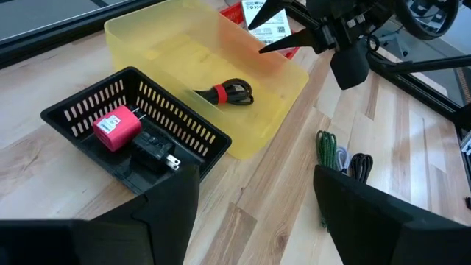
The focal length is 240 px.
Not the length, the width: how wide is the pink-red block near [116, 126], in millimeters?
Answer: 47 mm, roughly.
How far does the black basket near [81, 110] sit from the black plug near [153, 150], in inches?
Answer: 3.4 in
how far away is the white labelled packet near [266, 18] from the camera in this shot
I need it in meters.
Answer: Looks like 0.272 m.
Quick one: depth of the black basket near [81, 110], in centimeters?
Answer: Maybe 25.0 cm.
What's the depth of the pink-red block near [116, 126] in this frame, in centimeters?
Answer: It's 25.7 cm away.
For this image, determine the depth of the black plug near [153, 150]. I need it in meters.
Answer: Roughly 0.258 m.
